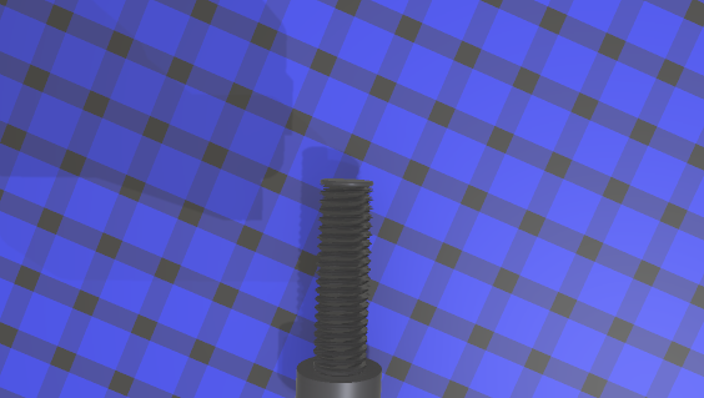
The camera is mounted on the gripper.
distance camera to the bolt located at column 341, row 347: 23 cm
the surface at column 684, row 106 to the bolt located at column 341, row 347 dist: 16 cm
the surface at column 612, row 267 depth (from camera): 25 cm
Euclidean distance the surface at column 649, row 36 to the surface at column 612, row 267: 9 cm
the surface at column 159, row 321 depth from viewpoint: 26 cm
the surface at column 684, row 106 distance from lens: 24 cm
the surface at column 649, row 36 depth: 24 cm
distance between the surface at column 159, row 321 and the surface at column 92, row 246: 4 cm
